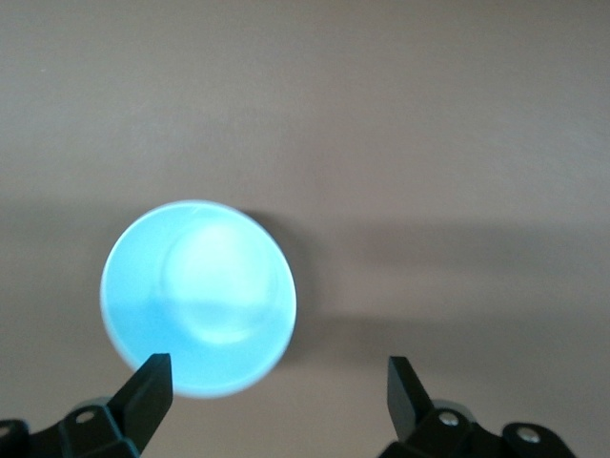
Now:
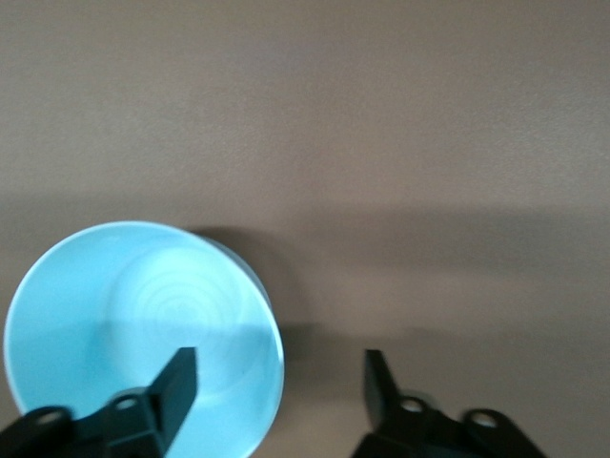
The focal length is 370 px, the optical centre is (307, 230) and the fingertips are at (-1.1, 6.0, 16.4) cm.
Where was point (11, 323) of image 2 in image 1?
[108, 288]
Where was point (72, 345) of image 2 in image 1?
[143, 307]
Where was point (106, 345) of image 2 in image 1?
[164, 306]
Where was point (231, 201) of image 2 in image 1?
[257, 191]
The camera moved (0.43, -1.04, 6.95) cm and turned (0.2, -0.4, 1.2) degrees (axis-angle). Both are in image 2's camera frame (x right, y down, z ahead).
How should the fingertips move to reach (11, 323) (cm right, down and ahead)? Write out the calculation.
In image 1: (108, 288)
Lens distortion: small
Corrected for the turn = (108, 288) rotated by (-0.2, 0.4, -1.2) degrees = (112, 293)
Disparity in x = 112 - 11 = 101 px
Pixels from centre = 112 - 307 = -195 px
Depth = (focal length × move right - pixels from centre × move ahead) / disparity = (370 × 0.43 - (-195) × 6.95) / 101 = (159.1 - (-1355.25)) / 101 = 1514.35 / 101 = 15.0 cm
Right of the camera = (x - centre x) × depth / focal length = (11 - 307) × 15.0 / 370 = -12.0 cm
Down from the camera = (y - centre y) × depth / focal length = (323 - 230) × 15.0 / 370 = 3.8 cm
From the fingertips = (right, down, depth) - fingertips = (-12.0, 3.8, 15.0) - (-1.1, 6.0, 16.4) = (-10.9, -2.2, -1.4) cm
Between the fingers? no
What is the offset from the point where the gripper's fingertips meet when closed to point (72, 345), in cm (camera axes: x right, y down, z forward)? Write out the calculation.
In image 1: (143, 307)
Lens distortion: small
Corrected for the turn = (143, 307) rotated by (-0.2, 0.4, -1.2) degrees = (148, 311)
Disparity in x = 148 - 72 = 76 px
Pixels from centre = 148 - 307 = -159 px
Depth = (focal length × move right - pixels from centre × move ahead) / disparity = (370 × 0.43 - (-159) × 6.95) / 76 = (159.1 - (-1105.05)) / 76 = 1264.15 / 76 = 16.6 cm
Right of the camera = (x - centre x) × depth / focal length = (72 - 307) × 16.6 / 370 = -10.5 cm
Down from the camera = (y - centre y) × depth / focal length = (345 - 230) × 16.6 / 370 = 5.2 cm
From the fingertips = (right, down, depth) - fingertips = (-10.5, 5.2, 16.6) - (-1.1, 6.0, 16.4) = (-9.4, -0.8, 0.2) cm
Between the fingers? no
